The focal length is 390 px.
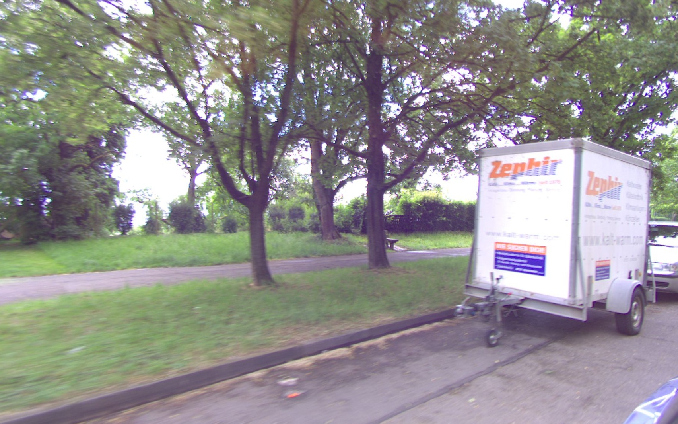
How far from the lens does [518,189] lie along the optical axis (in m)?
5.30

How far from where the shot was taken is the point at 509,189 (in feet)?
17.7

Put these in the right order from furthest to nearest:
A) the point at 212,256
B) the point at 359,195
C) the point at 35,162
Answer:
the point at 35,162 → the point at 212,256 → the point at 359,195

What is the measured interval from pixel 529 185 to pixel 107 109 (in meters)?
8.17

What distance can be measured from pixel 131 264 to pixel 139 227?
8973 mm

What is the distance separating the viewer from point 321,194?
1739 cm

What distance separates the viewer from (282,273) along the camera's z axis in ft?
29.2

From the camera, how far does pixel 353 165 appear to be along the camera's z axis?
12.4 meters

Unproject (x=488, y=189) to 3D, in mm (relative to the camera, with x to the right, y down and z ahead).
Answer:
(2125, -308, 5670)

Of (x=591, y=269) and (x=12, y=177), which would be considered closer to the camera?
(x=591, y=269)

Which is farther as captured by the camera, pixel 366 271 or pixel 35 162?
pixel 35 162

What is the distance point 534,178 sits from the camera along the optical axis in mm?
5133

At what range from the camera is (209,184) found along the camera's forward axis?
23125mm

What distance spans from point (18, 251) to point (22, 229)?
2475 mm

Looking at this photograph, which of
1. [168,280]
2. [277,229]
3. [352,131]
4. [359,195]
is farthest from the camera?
[277,229]

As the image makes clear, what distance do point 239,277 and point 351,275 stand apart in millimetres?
2326

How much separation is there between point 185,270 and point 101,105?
442 cm

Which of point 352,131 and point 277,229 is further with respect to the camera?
point 277,229

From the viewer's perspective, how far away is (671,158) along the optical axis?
20976 millimetres

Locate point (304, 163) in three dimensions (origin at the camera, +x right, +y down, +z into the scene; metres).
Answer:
(-1.58, -2.13, 18.09)

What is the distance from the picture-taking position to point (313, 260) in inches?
523

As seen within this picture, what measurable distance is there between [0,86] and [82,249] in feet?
28.1

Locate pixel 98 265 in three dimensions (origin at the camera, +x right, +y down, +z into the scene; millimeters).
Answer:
(-6639, 1411, 10755)
